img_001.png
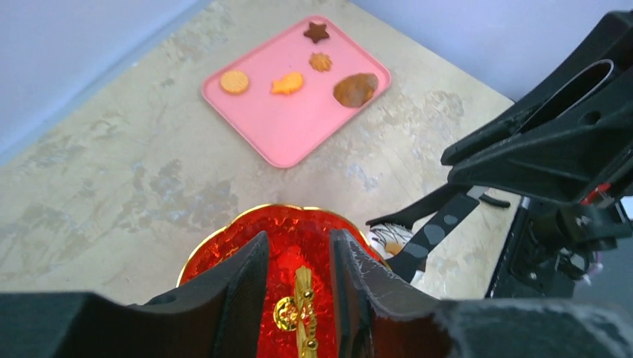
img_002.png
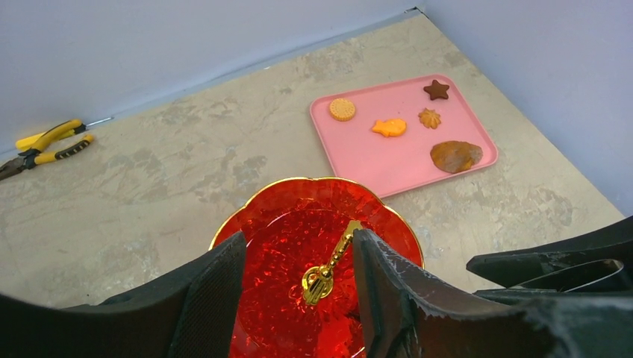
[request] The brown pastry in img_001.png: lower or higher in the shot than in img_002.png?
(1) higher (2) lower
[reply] (1)
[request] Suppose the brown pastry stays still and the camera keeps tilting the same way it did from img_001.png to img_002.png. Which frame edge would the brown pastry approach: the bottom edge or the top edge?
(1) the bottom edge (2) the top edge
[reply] (1)
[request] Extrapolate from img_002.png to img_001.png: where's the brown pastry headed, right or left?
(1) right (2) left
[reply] (2)
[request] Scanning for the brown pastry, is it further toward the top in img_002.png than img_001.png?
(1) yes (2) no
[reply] (2)
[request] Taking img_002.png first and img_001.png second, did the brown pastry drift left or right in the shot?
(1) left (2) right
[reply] (1)
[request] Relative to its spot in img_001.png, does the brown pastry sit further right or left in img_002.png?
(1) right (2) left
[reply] (1)
